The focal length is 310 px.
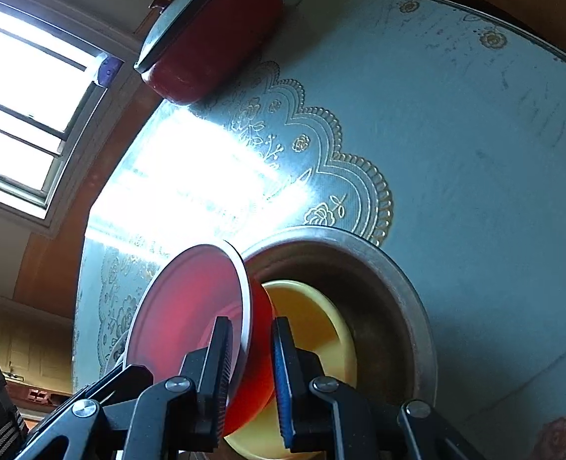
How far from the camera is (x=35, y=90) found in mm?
1071

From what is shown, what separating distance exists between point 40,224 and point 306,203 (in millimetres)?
2006

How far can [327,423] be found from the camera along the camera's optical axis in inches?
2.68

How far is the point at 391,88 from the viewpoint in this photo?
247mm

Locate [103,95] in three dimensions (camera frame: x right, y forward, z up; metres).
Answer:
(-0.839, 1.180, 0.664)

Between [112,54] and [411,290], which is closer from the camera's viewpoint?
[411,290]

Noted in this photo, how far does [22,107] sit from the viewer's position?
1088mm

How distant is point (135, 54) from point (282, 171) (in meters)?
1.26

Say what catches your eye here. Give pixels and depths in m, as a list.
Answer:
- metal basin [386, 295]: 0.139 m
- yellow bowl [306, 325]: 0.178 m
- red lidded pot [207, 36]: 0.416 m

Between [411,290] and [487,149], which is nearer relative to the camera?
[411,290]

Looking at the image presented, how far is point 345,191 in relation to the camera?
0.24 meters

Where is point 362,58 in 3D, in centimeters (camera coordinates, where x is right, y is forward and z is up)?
(9.0, 28.6, 18.5)

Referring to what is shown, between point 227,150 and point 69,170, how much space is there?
1.50m

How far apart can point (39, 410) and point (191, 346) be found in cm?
278.2

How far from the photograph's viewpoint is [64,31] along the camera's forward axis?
0.88 meters

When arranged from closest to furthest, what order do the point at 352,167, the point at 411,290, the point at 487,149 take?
the point at 411,290 < the point at 487,149 < the point at 352,167

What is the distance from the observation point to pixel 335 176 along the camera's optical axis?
25.6 centimetres

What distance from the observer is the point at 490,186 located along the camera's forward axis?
6.43 inches
